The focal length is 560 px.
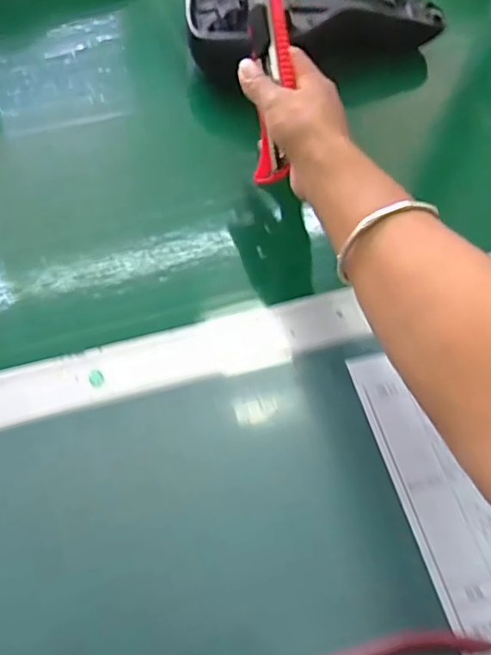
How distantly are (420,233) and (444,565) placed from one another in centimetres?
19.1

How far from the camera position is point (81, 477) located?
415 mm

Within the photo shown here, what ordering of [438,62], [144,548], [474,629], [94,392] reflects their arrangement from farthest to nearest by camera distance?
[438,62] > [144,548] > [94,392] > [474,629]

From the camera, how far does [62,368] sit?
0.38 metres

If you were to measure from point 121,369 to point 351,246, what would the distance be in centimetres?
17.3

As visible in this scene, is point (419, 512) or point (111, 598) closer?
point (419, 512)

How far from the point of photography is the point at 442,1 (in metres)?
0.98

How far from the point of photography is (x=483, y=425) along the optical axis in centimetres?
25.8

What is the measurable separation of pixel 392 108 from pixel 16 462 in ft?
3.21

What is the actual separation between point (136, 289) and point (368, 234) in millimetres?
189

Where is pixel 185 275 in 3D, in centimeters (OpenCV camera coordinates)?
(-5.0, -4.0, 44.0)

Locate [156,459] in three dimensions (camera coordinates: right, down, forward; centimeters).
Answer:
(-7.1, 10.3, 43.4)

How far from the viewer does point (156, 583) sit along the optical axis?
0.41m

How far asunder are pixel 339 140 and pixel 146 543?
0.32m

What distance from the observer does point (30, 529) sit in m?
0.39

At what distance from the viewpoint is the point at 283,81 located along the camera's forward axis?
422 mm

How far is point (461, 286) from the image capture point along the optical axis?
277 mm

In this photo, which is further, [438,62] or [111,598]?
[438,62]

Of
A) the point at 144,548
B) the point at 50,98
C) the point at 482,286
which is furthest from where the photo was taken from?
the point at 50,98

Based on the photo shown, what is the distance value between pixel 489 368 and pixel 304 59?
28.0 cm

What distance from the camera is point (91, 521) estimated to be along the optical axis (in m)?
0.41

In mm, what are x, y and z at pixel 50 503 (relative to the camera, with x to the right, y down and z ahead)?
(-146, 131, 401)

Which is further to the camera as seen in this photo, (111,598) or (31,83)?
(31,83)
